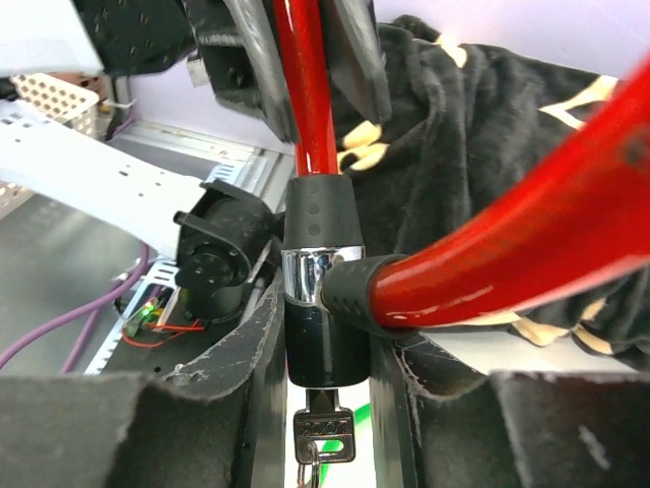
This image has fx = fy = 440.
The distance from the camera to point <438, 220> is 16 inches.
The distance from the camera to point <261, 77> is 4 inches.
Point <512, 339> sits 20 inches from the camera.
